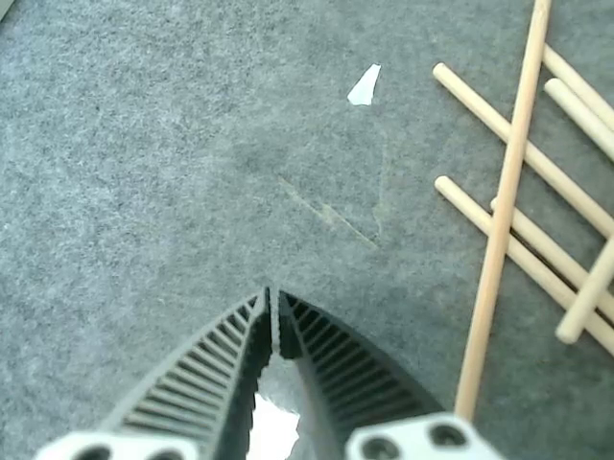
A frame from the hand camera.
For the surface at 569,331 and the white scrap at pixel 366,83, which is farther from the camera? The white scrap at pixel 366,83.
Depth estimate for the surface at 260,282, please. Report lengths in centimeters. Around 14.7 centimeters.
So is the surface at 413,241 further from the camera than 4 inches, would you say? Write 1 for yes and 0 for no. 1
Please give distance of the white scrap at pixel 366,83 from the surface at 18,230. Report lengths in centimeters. Around 13.6 centimeters.
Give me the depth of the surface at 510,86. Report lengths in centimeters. Around 14.5 centimeters.
